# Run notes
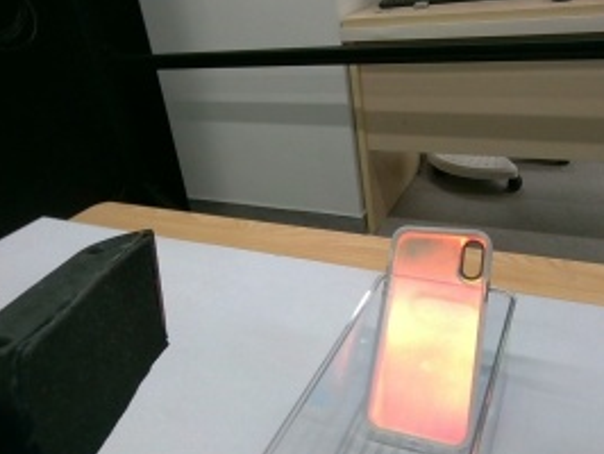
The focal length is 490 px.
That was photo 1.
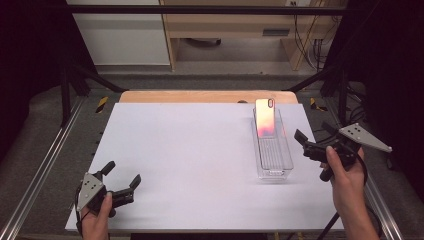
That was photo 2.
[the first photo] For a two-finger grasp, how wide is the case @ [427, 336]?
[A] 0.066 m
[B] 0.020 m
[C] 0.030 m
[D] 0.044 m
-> [A]
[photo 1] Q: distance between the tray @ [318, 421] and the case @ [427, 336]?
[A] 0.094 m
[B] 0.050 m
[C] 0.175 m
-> [A]
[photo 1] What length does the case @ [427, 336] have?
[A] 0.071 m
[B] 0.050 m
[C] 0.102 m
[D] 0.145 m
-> [D]
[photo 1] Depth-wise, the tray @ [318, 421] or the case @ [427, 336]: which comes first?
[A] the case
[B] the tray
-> [B]
